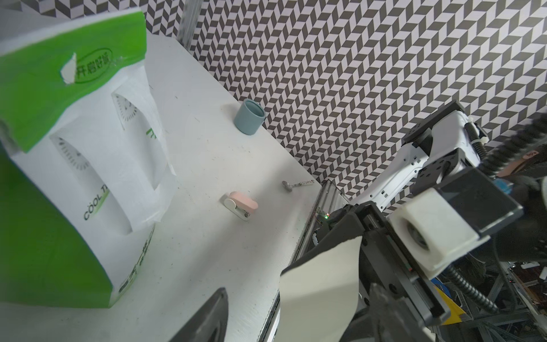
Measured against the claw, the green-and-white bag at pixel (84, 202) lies left.
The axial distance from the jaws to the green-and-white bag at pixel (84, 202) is 0.048 metres.
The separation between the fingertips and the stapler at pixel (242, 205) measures 0.321 metres.
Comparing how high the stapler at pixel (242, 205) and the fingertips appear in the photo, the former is higher.
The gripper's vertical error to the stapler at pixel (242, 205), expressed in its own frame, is 0.132 metres down.
